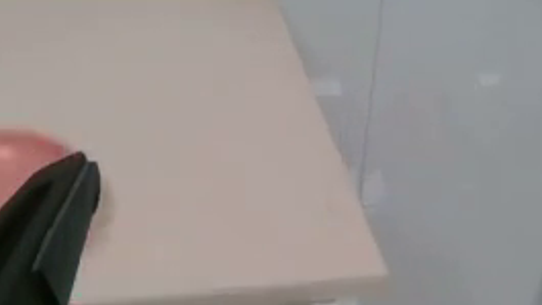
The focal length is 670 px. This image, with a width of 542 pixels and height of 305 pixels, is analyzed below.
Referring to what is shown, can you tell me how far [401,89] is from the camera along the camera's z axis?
1.075 meters

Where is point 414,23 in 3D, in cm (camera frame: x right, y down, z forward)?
(21.5, -19.5, 101.0)

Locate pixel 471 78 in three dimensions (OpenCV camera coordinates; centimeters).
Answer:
(32.5, -12.0, 107.8)

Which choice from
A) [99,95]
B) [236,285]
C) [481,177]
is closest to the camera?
[236,285]

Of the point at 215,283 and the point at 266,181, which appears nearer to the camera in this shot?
the point at 215,283

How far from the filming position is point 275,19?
773 mm

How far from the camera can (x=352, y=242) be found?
44.9 centimetres

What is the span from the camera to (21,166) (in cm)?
51.3

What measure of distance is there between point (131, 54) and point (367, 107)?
0.497 m

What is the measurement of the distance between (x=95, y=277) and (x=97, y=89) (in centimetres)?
25.3

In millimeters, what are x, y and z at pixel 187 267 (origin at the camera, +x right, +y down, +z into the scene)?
(-55, 75, 429)

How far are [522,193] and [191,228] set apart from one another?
938mm

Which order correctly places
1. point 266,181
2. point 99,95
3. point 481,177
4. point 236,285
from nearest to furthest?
1. point 236,285
2. point 266,181
3. point 99,95
4. point 481,177

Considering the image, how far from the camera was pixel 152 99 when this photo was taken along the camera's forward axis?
614mm

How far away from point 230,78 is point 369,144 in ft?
1.745

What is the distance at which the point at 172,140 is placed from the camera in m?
0.555

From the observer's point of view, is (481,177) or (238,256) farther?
(481,177)

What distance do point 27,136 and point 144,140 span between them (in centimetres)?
8.9

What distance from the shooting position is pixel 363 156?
1144 mm

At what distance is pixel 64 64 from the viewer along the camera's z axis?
2.207 ft

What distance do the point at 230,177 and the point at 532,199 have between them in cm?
91.5

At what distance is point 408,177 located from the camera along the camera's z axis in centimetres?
118.3
